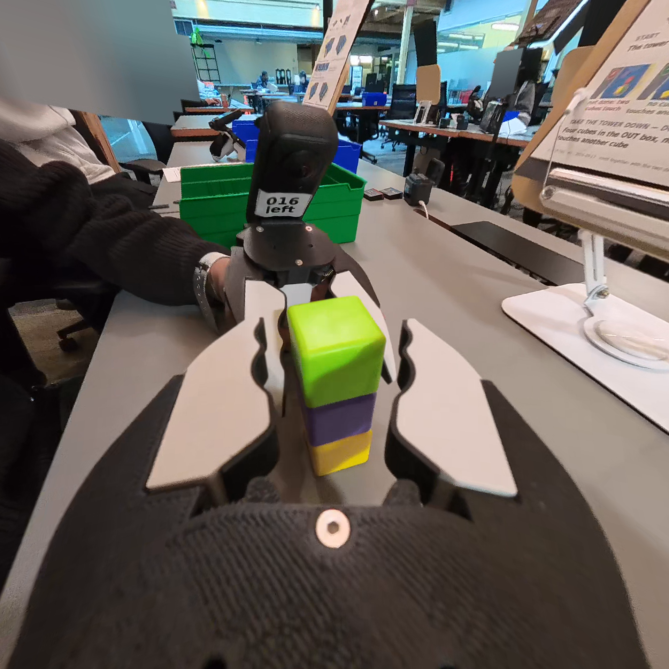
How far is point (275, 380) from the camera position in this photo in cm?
16.1

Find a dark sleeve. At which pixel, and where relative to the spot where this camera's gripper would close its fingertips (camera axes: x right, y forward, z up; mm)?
(108, 246), offset (-255, 172, 93)

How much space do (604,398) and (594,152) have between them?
0.218 meters

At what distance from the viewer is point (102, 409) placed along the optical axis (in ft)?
0.807

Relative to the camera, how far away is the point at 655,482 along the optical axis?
8.04 inches

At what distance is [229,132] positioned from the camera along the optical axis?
1066mm

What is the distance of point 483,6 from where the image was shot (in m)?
4.994

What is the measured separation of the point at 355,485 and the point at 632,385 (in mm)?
283

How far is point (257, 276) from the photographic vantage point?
0.198 m

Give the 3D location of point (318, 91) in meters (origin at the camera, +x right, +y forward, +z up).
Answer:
(-0.058, 1.043, 0.904)

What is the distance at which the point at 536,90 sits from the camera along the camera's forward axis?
7.141 feet

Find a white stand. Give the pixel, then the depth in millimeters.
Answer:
[586, 325], 326 millimeters

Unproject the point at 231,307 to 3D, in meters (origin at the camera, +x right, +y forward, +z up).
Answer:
(-0.066, 0.179, 0.017)

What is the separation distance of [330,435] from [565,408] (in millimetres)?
224

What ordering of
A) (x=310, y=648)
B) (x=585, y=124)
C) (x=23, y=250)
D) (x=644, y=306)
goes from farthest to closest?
(x=644, y=306) → (x=23, y=250) → (x=585, y=124) → (x=310, y=648)

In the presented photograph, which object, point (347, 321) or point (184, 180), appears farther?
point (184, 180)

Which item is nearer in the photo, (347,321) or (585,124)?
(347,321)

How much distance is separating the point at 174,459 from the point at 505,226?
70.5 centimetres

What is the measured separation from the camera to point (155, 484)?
6.0 cm
